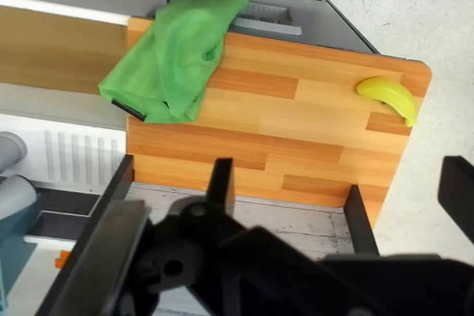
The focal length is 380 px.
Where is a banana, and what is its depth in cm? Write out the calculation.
Position in the image: (378, 88)
Endpoints: (365, 79), (416, 113)
Size in pixels = sqrt((416 - 365)**2 + (113 - 79)**2) = 61 px
Actual size ~ 8.3 cm
Distance = focal length * actual size / size in pixels = 380 * 8.3 / 61 = 51.7 cm
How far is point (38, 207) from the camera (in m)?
0.591
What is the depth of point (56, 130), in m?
0.543
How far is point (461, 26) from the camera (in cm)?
117.1
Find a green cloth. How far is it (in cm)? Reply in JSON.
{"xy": [156, 80], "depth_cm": 48.4}
